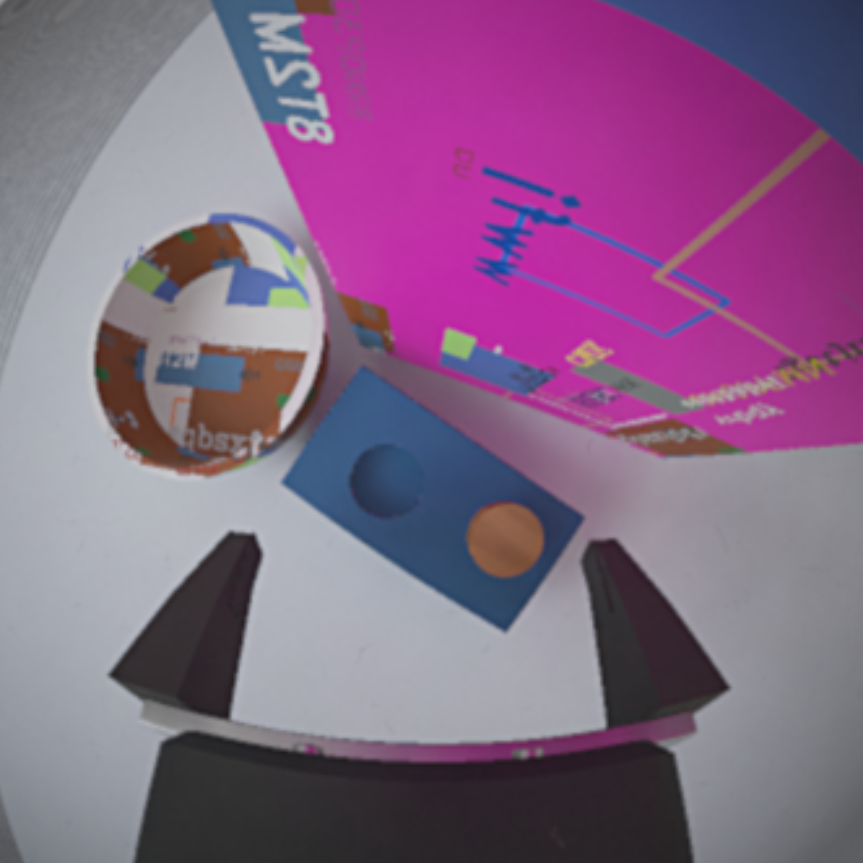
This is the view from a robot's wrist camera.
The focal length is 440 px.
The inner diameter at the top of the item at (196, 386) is 0.088 metres.
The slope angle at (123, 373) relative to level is 81 deg.
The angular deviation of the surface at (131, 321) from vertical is 8 deg.
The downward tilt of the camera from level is 85 deg.
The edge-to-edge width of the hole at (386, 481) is 0.023 metres.
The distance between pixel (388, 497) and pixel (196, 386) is 0.091 metres.
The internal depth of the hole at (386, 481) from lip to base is 0.005 metres.
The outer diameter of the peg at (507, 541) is 0.022 metres.
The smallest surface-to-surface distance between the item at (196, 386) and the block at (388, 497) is 0.007 metres.
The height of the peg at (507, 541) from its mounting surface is 0.009 metres.
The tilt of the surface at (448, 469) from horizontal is 0 deg.
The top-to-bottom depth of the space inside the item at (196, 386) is 0.031 metres.
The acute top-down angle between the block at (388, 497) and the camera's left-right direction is 34 deg.
